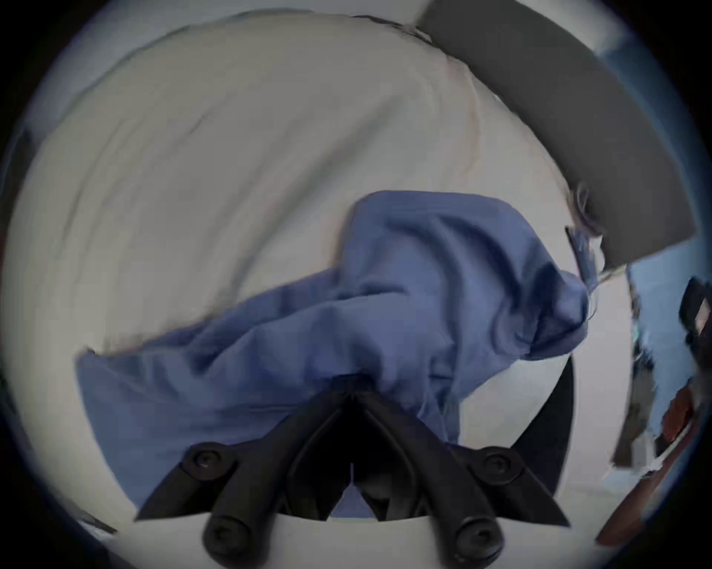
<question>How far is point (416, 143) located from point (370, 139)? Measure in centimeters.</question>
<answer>About 5.5 cm</answer>
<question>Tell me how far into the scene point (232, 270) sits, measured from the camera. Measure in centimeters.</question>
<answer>About 12.5 cm</answer>
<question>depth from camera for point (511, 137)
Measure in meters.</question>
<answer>About 0.304 m</answer>
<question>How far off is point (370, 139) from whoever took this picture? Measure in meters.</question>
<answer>About 0.168 m</answer>
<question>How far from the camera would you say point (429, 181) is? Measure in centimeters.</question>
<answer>About 17.6 cm</answer>
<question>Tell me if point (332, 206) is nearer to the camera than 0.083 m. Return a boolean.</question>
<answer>False</answer>
